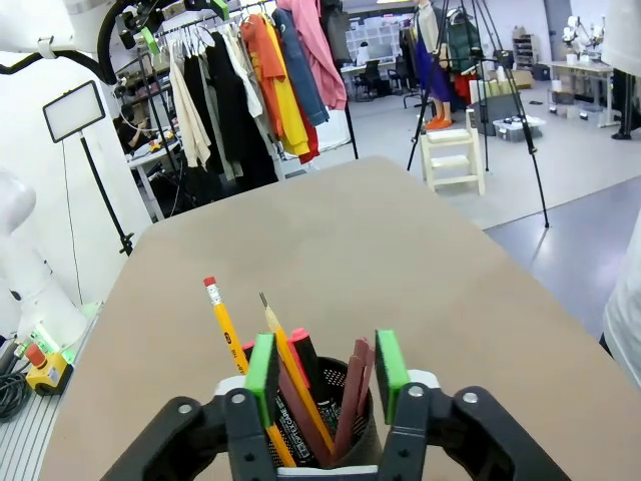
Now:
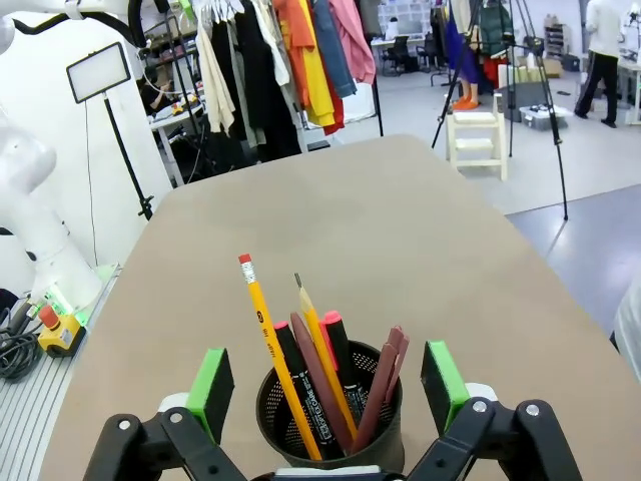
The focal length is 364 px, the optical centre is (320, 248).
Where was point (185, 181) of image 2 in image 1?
[166, 217]
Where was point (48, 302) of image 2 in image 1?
[34, 341]
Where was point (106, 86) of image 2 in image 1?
[82, 125]
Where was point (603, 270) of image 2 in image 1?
[588, 272]
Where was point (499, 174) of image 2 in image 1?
[477, 189]
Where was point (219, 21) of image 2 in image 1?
[191, 56]
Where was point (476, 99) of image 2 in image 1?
[449, 117]
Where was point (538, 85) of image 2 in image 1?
[509, 97]
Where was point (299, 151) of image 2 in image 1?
[276, 180]
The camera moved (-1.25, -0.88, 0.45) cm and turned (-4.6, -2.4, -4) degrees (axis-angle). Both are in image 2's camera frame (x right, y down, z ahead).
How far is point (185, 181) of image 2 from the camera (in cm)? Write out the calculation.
In image 1: (166, 217)
Lens distortion: too large to triangulate
Estimated depth ≈ 308.8 cm
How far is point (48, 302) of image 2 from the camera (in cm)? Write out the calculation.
In image 1: (34, 341)
Lens distortion: too large to triangulate
Estimated depth ≈ 65.5 cm
